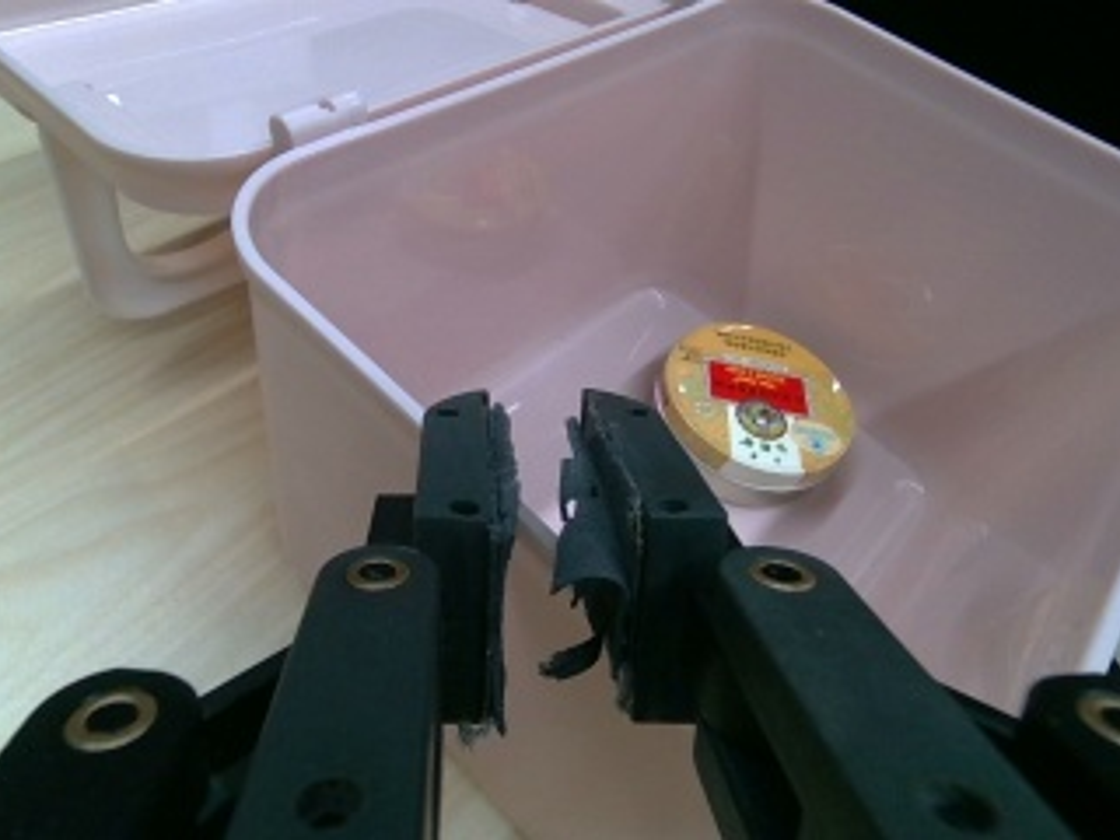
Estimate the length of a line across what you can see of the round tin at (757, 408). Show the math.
Physical span ~ 6.9 cm
Edge pixels: (703, 329), (810, 484)
Span in the image = sqrt((810 - 703)**2 + (484 - 329)**2) = 188 px
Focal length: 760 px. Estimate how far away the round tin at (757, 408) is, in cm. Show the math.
Distance from the camera = focal length * physical span / span in the image = 760 * 6.9 / 188 = 27.9 cm
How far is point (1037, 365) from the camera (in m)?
0.24
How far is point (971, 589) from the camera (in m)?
0.26
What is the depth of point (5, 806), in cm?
5.1
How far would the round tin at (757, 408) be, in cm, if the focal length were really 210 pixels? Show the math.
Distance from the camera = focal length * physical span / span in the image = 210 * 6.9 / 188 = 7.7 cm
